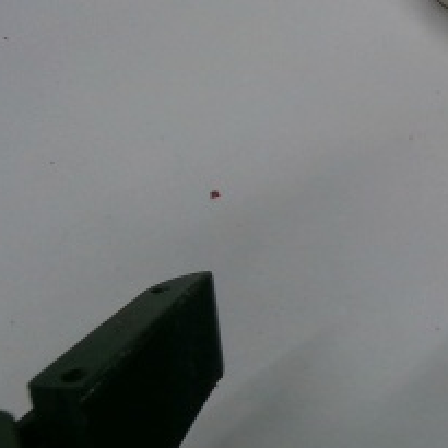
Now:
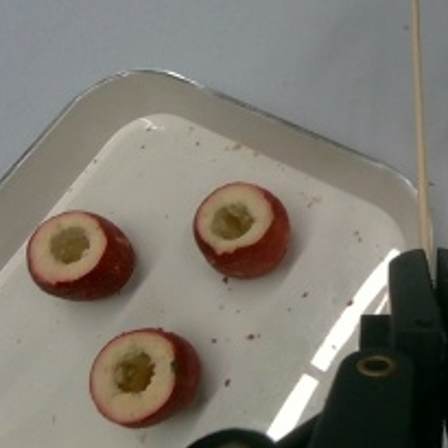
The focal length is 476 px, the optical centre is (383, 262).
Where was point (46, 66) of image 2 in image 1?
out of view
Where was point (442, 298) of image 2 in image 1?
on the gripper
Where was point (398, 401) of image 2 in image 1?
on the gripper
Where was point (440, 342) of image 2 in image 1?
on the gripper
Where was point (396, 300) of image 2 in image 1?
on the gripper
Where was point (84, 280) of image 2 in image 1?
out of view
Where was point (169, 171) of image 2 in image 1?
out of view
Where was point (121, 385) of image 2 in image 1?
out of view
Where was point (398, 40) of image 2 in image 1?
out of view
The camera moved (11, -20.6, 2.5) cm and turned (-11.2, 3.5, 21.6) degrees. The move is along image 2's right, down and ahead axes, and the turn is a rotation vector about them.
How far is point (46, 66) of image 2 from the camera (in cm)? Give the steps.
Same point in image 1: out of view, so can't triangulate
Estimated depth: about 21.1 cm
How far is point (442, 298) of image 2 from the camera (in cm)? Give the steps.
Same point in image 1: it moves with the camera, so can't triangulate
Estimated depth: about 9.2 cm
